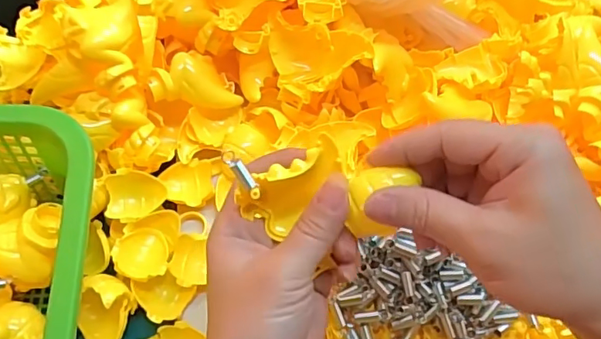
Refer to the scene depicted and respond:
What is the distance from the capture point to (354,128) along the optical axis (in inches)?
15.72

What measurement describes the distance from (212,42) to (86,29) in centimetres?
9.7

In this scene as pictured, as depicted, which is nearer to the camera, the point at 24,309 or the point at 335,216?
the point at 335,216

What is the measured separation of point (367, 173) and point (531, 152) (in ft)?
0.24

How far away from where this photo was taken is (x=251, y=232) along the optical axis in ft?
0.86

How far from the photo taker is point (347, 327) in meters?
0.32

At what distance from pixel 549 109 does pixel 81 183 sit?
327 millimetres

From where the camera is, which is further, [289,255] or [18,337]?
[18,337]

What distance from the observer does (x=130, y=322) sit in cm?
35.9

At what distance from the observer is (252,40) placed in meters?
0.39

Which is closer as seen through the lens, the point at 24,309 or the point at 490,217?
the point at 490,217

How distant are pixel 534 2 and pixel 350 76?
0.541ft

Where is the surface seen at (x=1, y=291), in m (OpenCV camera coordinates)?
(-0.196, 0.080, 0.330)

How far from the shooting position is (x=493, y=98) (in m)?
0.42

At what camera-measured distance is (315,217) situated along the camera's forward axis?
24.4 centimetres

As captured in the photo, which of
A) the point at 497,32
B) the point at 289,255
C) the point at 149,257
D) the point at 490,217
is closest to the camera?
the point at 490,217

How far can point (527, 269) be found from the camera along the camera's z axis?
0.662 feet

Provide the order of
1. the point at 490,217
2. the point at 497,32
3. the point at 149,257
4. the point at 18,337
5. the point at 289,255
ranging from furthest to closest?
the point at 497,32 > the point at 149,257 > the point at 18,337 > the point at 289,255 > the point at 490,217

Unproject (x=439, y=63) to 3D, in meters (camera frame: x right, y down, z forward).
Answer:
(0.118, -0.090, 0.423)

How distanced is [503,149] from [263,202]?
12.4 cm

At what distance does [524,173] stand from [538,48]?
0.23 meters

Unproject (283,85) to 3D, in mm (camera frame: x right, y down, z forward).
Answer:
(-13, -67, 400)

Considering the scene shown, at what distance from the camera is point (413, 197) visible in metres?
0.23
